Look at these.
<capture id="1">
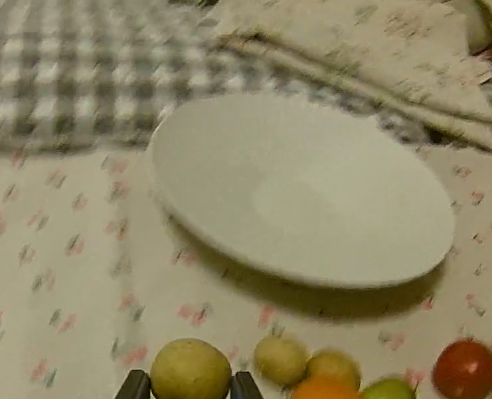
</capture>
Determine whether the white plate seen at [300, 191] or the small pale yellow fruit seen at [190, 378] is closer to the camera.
the small pale yellow fruit
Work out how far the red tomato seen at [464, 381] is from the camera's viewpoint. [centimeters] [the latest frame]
Close to 23.7 cm.
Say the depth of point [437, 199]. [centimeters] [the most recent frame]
Looks like 34.3 cm.
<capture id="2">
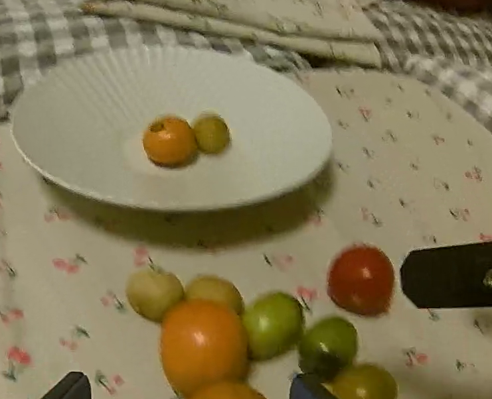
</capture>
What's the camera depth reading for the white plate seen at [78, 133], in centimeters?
Roughly 32.1 cm from the viewpoint.
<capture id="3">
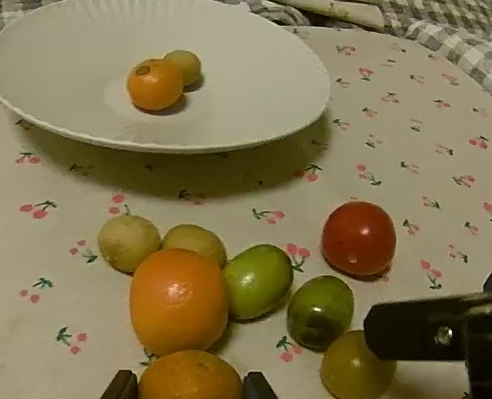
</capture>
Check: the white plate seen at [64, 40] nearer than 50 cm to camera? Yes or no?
yes
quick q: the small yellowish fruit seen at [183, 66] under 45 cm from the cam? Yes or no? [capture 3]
yes
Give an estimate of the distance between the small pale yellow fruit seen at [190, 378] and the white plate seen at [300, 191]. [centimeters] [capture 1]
roughly 24.5 cm
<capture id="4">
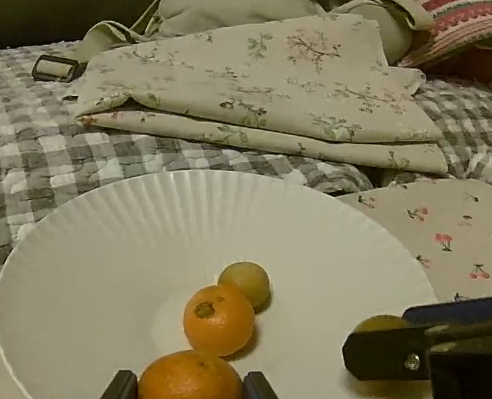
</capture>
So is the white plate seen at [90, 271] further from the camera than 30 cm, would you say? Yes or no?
no
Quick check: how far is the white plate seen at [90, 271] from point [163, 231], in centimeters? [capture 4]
Roughly 5.5 cm in a straight line.
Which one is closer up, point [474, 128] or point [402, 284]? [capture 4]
It looks like point [402, 284] is nearer.
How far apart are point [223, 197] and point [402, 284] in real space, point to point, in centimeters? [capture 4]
Estimated: 12.1 cm.
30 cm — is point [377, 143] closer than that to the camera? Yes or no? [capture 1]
no
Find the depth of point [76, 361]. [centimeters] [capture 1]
22.2 cm from the camera.
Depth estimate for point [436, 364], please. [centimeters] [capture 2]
I'd say 23.9 cm.
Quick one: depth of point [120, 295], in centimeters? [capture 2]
I'd estimate 24.4 cm.
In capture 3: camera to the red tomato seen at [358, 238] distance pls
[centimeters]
Looks like 22.6 cm.
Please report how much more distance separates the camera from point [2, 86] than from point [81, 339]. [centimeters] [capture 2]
12.5 cm farther.
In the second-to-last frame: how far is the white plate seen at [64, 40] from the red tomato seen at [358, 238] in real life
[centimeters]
Close to 23.3 cm.
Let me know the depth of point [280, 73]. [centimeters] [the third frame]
Maybe 32.9 cm.
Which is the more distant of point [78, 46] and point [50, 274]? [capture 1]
point [78, 46]
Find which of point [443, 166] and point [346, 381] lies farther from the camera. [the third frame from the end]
Point [443, 166] lies farther out.
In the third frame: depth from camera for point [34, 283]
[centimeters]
19.6 cm from the camera.
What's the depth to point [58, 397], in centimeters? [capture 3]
Maybe 16.1 cm.
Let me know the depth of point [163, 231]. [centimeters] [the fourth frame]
It's 28.7 cm away.
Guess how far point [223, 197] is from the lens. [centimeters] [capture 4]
Around 30.5 cm.
